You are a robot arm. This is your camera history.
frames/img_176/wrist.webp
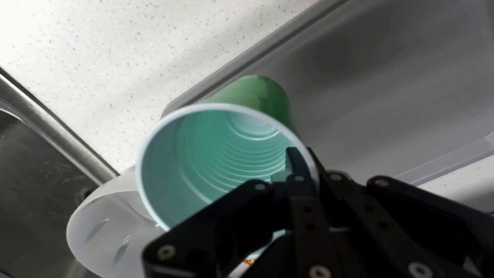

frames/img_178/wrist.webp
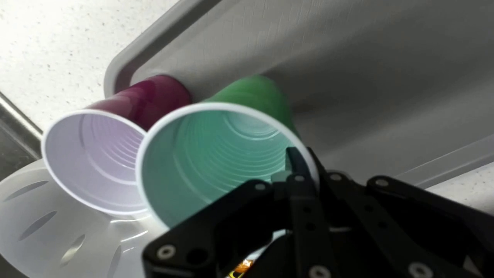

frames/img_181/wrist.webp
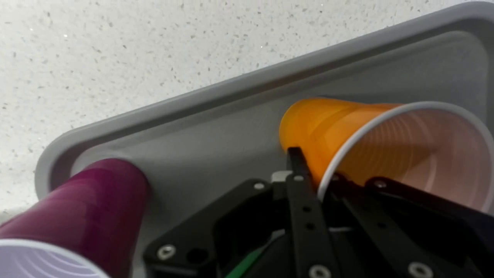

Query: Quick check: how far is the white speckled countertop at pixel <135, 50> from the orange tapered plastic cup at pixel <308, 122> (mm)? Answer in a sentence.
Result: The direct distance between the white speckled countertop at pixel <135, 50> and the orange tapered plastic cup at pixel <308, 122> works out to 140 mm.
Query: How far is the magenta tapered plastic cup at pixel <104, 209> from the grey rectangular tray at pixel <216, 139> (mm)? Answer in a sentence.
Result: A straight line from the magenta tapered plastic cup at pixel <104, 209> to the grey rectangular tray at pixel <216, 139> would be 101 mm long.
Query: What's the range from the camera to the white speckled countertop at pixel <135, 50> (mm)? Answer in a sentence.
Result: The white speckled countertop at pixel <135, 50> appears at a camera distance of 213 mm.
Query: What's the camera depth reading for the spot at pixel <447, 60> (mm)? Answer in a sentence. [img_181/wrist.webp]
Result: Along the camera's viewing axis, the spot at pixel <447, 60> is 239 mm out.
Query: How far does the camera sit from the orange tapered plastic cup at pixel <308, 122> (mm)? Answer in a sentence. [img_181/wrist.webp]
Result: Measured from the camera, the orange tapered plastic cup at pixel <308, 122> is 174 mm away.
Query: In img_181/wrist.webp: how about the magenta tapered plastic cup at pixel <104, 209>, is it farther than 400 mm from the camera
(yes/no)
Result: no
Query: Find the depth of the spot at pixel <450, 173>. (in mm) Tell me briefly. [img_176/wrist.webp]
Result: The spot at pixel <450, 173> sits 424 mm from the camera.
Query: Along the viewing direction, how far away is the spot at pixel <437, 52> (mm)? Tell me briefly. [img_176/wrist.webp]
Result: The depth of the spot at pixel <437, 52> is 321 mm.
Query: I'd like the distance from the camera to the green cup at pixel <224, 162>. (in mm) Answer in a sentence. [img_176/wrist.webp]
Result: From the lens, the green cup at pixel <224, 162> is about 222 mm away.
